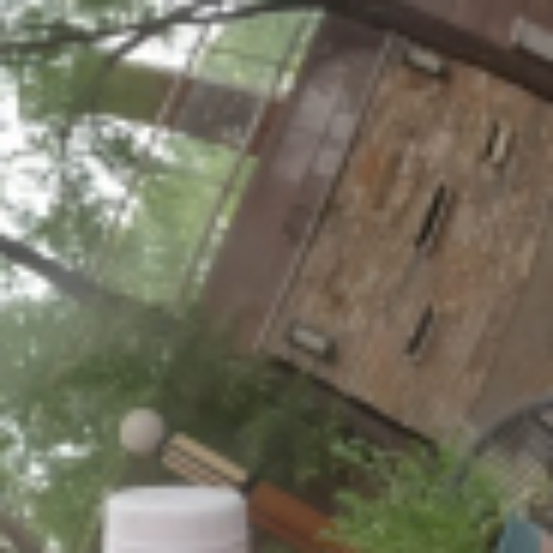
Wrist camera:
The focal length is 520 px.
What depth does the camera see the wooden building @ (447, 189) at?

133.2 in.

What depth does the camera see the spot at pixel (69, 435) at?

116.7 in.

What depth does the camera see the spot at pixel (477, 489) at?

20.9 in.

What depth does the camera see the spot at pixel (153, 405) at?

118.4 in.

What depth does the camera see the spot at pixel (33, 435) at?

116.9 in.

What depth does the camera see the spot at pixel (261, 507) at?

92.8 in.

